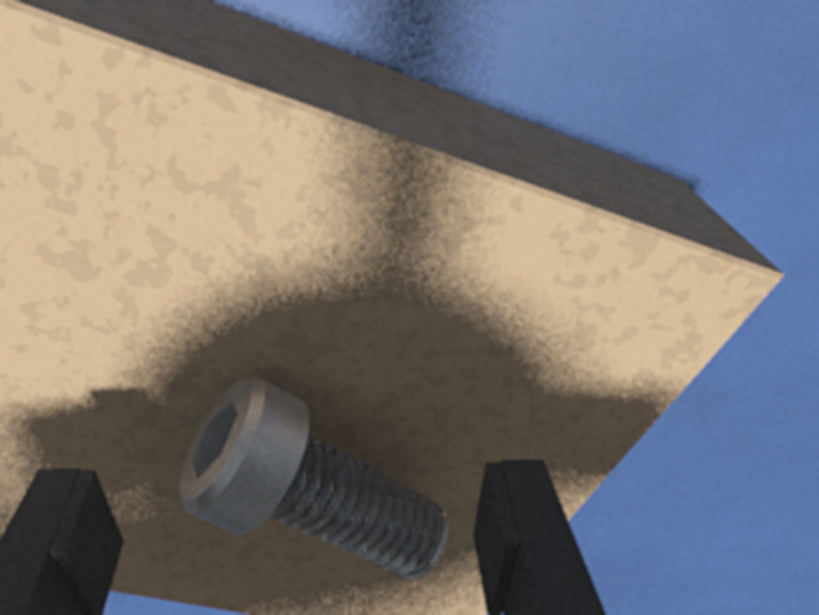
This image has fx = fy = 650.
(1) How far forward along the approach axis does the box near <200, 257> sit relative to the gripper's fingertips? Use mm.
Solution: 22 mm
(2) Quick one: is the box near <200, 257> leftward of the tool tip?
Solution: yes
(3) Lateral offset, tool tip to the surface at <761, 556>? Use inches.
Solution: right 6.0 in
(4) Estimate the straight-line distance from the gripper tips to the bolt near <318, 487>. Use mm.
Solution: 5 mm
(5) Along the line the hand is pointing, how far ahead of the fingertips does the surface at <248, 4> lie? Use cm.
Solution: 6.3 cm
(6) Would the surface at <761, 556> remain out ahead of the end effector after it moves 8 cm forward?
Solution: no
